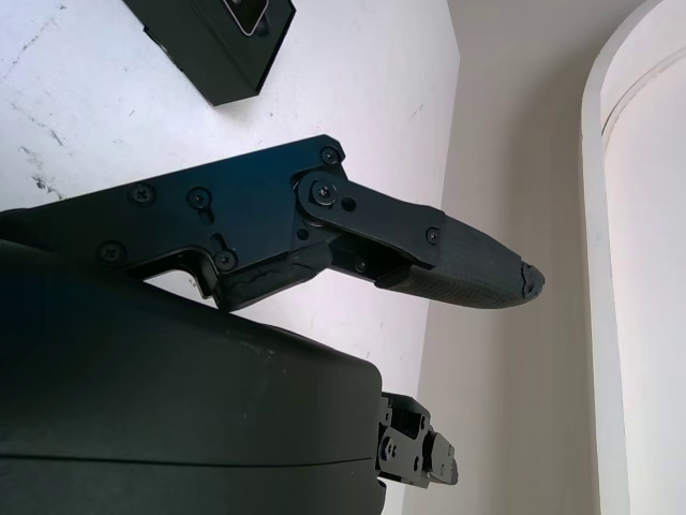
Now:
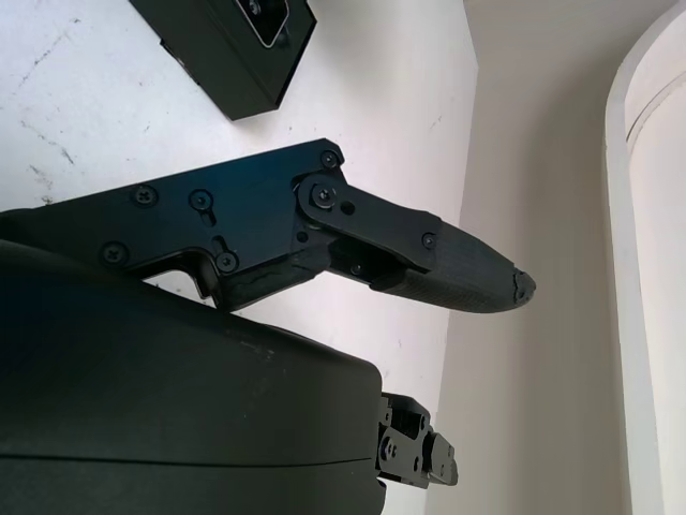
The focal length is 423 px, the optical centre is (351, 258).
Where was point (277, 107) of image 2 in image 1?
[257, 93]
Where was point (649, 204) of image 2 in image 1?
[622, 192]
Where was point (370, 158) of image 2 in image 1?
[351, 145]
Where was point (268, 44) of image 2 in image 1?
[248, 32]
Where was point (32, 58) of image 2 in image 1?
[20, 43]
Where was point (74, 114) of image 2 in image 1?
[62, 97]
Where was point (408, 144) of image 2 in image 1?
[390, 132]
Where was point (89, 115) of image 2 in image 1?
[76, 99]
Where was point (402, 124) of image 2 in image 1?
[383, 113]
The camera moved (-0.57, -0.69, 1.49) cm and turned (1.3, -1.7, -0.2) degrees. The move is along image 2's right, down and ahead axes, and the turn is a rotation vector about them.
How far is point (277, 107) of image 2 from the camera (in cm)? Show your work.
Match in image 1: (257, 93)
Lens distortion: small
With the camera's turn undone = (257, 93) rotated by (-1.3, 1.7, 0.2) degrees = (271, 105)
Shift in x = 271 - 277 = -6 px, too small to triangulate
Depth ≈ 24.4 cm
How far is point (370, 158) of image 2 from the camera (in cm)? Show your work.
Match in image 1: (351, 145)
Lens distortion: small
With the camera's turn undone = (351, 145) rotated by (-1.3, 1.7, 0.2) degrees = (364, 155)
Shift in x = 364 - 370 = -6 px, too small to triangulate
Depth ≈ 44.9 cm
